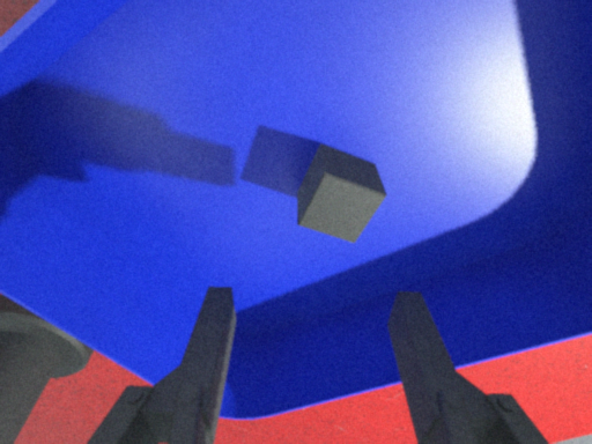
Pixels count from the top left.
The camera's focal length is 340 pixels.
Please report the distance between the lens and the bin @ (223, 147).
A. 366 millimetres
B. 180 millimetres
B. 180 millimetres
Give me the depth of the point at (540, 260).
A. 208 millimetres
B. 141 millimetres
A. 208 millimetres
in the picture how much farther away the point at (94, 289) is than the block @ (339, 194)
A. 56 millimetres
B. 21 millimetres
C. 13 millimetres
D. 34 millimetres
D. 34 millimetres
How long would a straight line from the bin @ (223, 147) to the block @ (339, 194) be?
A. 67 millimetres
B. 148 millimetres
A. 67 millimetres
